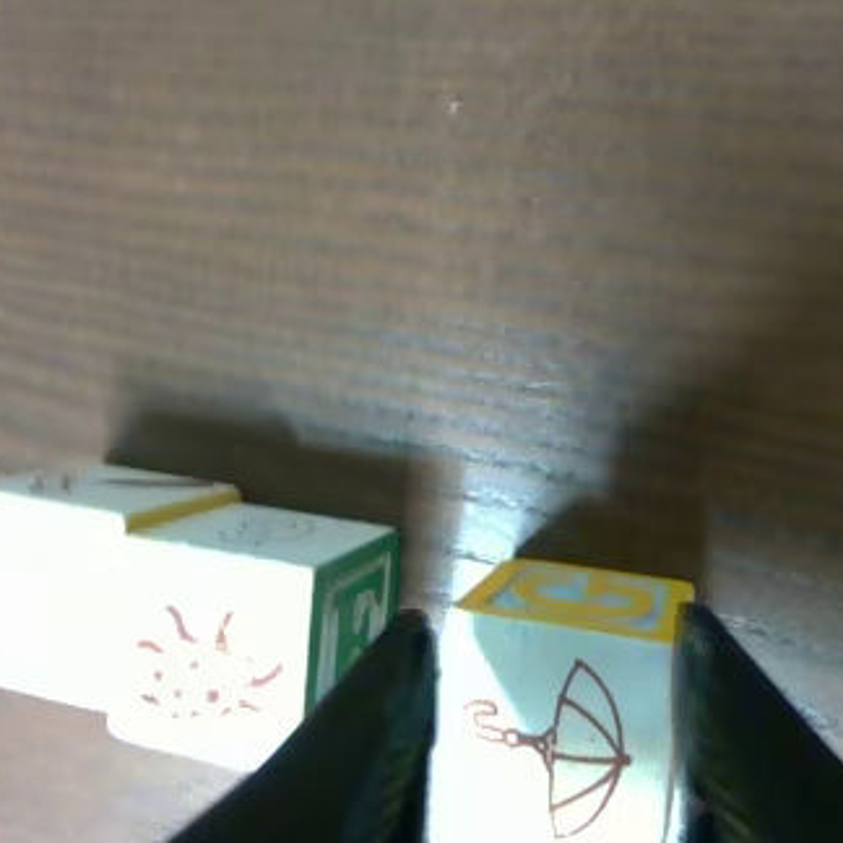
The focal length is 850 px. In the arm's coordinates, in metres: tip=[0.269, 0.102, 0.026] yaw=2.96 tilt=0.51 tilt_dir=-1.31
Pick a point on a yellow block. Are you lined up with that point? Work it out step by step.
Yellow block: pixel (560, 594)
Going straight down, the gripper lands at: (544, 670)
Error right in the image ~ -0.002 m
Error up in the image ~ 0.005 m
Image right, in the arm's axes = (cos(yaw), sin(yaw)) = (cos(2.96), sin(2.96)) = (-0.984, 0.181)
Image up, in the arm's axes = (-sin(yaw), cos(yaw)) = (-0.181, -0.984)
Move = error right * image right + error up * image up = -0.002 * (-0.984, 0.181) + 0.005 * (-0.181, -0.984) = (0.001, -0.005) m
Goal = tip + move = (0.269, 0.102) + (0.001, -0.005) = (0.270, 0.097) m
Length of the move = sqrt(0.001**2 + (-0.005)**2) = 0.005 m
Lined up (within 0.02 m)? 0.005 < 0.02, so yes
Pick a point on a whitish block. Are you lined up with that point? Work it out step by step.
Whitish block: pixel (261, 591)
Going straight down, the gripper lands at: (544, 670)
Error right in the image ~ -0.041 m
Error up in the image ~ 0.005 m
Image right, in the arm's axes = (cos(yaw), sin(yaw)) = (cos(2.96), sin(2.96)) = (-0.984, 0.181)
Image up, in the arm's axes = (-sin(yaw), cos(yaw)) = (-0.181, -0.984)
Move = error right * image right + error up * image up = -0.041 * (-0.984, 0.181) + 0.005 * (-0.181, -0.984) = (0.039, -0.012) m
Goal = tip + move = (0.269, 0.102) + (0.039, -0.012) = (0.308, 0.090) m
Length of the move = sqrt(0.039**2 + (-0.012)**2) = 0.041 m
Lined up (within 0.02 m)? 0.041 >= 0.02, so no
